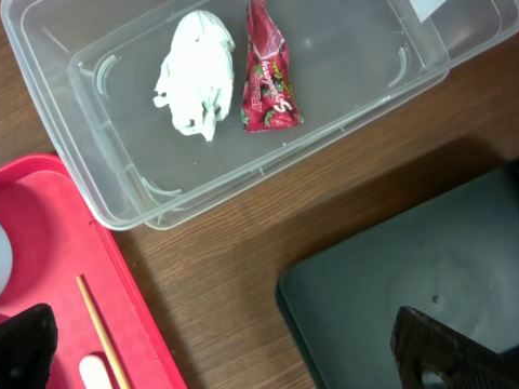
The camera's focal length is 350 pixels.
Prompt: Where is the red snack wrapper left-right relative to the gripper fingers, and how far in centimeters? A rough figure will do.
Response: right by 4

Prompt: The white tissue: still ahead of the fingertips after they advance 13 centimetres in the direction they face? (Y/N)
Response: Y

Prompt: Along the approach direction, how far must the gripper still advance to reach the red snack wrapper in centimeters? A rough figure will do.
Response: 24

Prompt: In the image from the wrist camera, what shift lines the gripper up on the white tissue in centimeters? A rough figure will do.
Response: left by 2, up by 4

